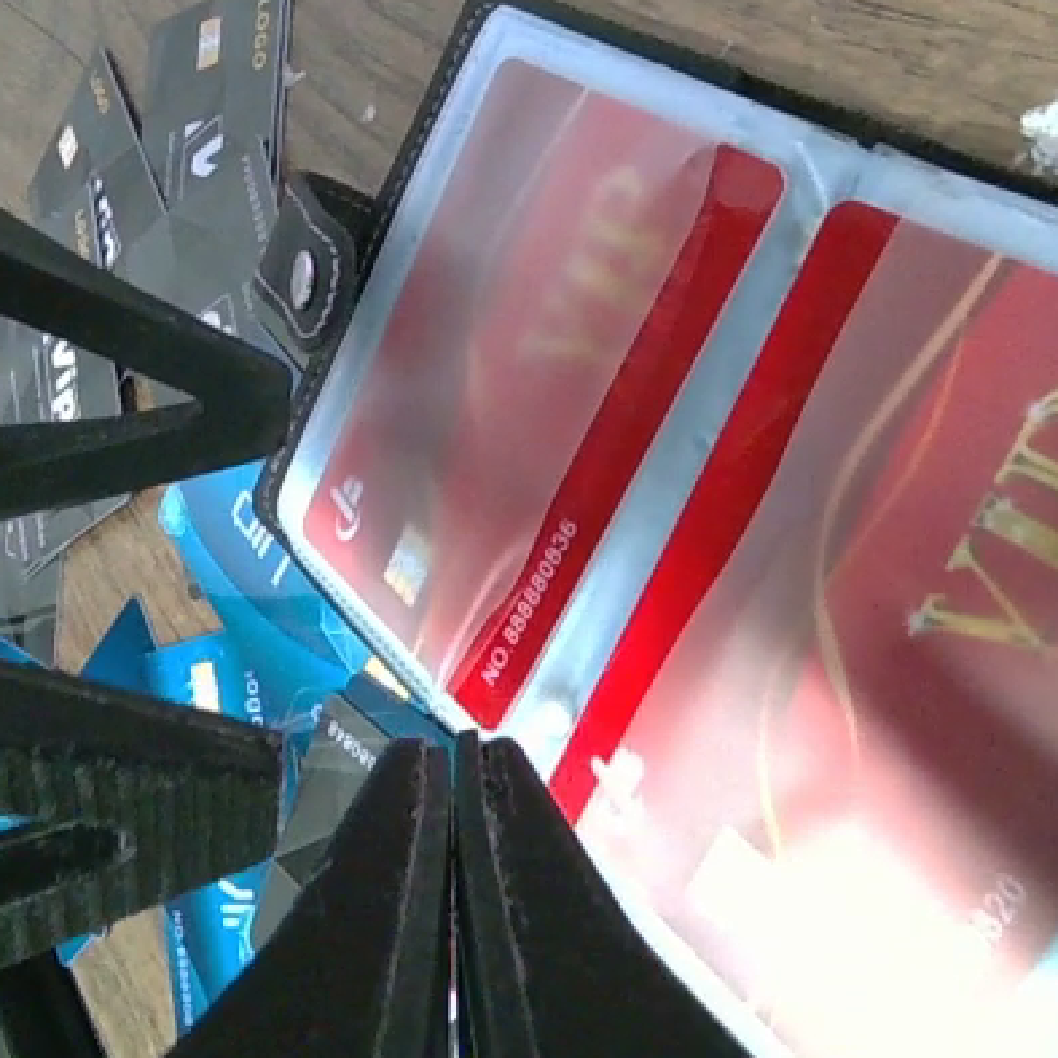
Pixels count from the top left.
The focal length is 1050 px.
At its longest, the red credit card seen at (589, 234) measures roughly 0.085 m.
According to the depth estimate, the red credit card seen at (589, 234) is 0.143 m from the camera.
